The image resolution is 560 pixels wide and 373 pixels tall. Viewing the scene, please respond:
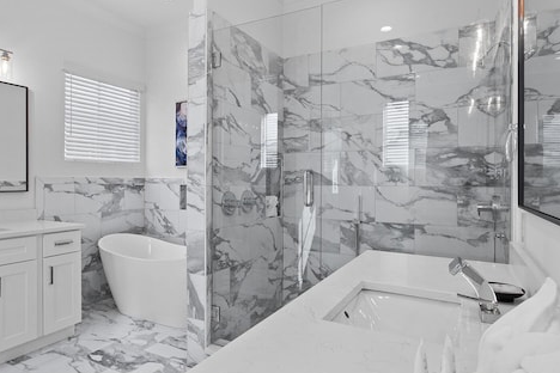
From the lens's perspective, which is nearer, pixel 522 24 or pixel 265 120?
pixel 522 24

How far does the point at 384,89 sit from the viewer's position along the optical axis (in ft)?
7.83

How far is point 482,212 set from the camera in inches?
85.6

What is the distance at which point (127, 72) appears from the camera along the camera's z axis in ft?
12.7

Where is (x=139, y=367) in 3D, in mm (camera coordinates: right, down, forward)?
(-920, 1181, 2364)

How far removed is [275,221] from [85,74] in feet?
7.91

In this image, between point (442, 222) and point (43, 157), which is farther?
point (43, 157)

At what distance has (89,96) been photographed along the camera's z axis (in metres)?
3.51

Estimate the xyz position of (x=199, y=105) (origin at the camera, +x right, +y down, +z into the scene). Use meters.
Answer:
(-0.53, -0.53, 2.39)

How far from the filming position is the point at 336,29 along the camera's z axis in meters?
2.59

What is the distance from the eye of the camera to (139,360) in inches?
96.4

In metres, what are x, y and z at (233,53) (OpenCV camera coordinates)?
(-0.32, -0.91, 2.52)

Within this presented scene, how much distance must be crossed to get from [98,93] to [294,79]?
2158 mm

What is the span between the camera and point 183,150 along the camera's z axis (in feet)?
12.4

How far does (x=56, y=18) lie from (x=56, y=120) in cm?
90

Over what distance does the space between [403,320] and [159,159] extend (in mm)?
3271

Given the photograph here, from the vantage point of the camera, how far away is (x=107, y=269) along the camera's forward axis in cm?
326

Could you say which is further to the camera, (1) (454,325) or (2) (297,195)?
(2) (297,195)

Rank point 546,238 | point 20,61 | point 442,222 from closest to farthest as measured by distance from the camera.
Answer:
point 546,238
point 442,222
point 20,61

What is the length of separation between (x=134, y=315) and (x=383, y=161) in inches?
95.8

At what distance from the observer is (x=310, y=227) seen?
2548 millimetres

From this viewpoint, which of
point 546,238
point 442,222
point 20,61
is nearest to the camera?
point 546,238

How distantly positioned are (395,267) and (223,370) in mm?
1164
